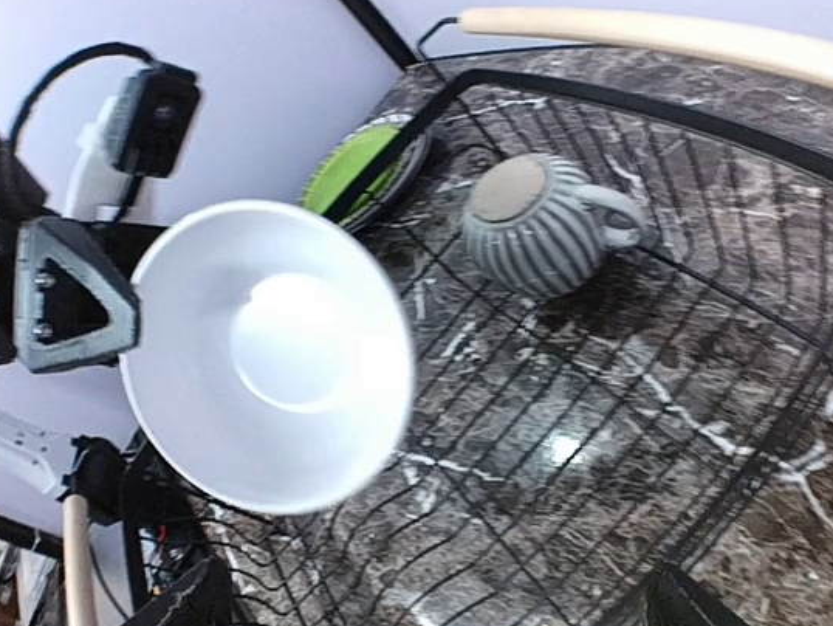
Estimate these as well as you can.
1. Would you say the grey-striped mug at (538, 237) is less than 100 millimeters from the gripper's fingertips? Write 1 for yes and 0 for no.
0
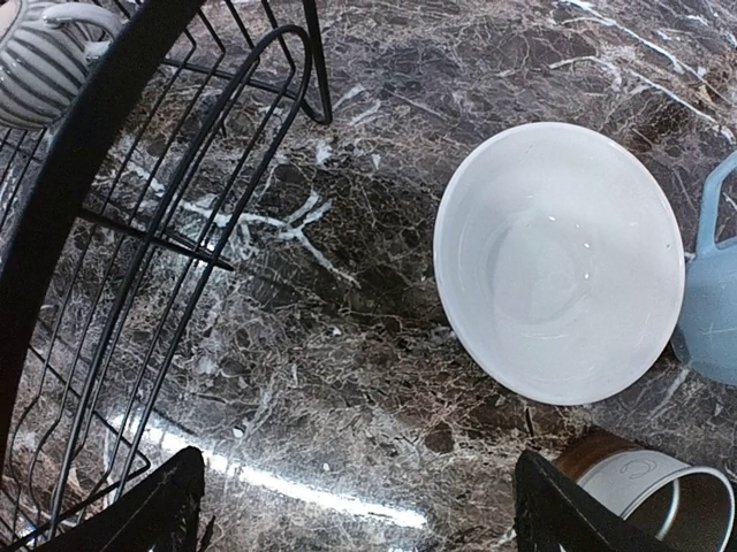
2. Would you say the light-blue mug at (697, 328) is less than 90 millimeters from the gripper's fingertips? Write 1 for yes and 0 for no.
0
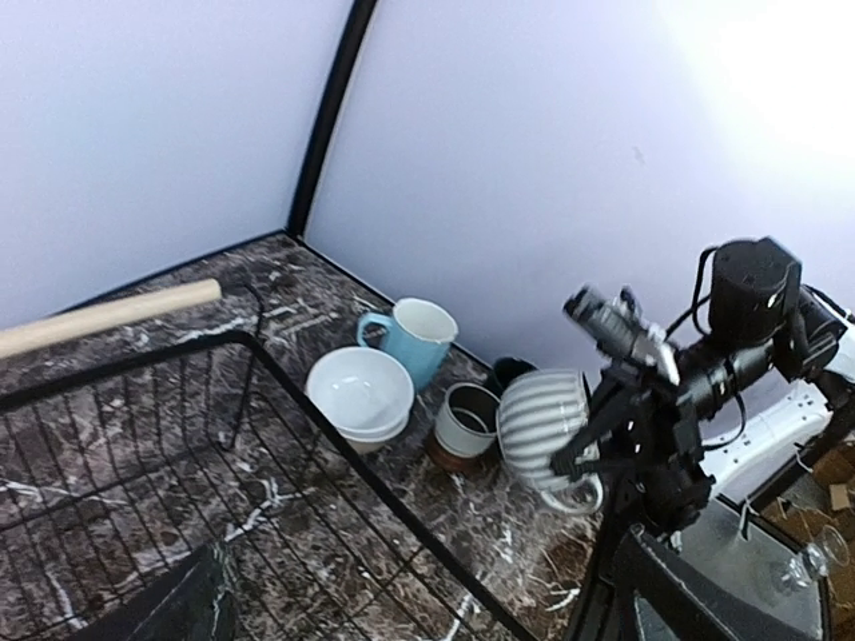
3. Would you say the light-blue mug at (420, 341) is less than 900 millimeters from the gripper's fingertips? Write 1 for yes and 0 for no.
1
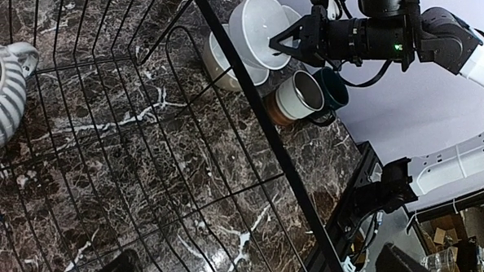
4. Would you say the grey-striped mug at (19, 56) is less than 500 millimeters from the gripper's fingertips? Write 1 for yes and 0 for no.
1
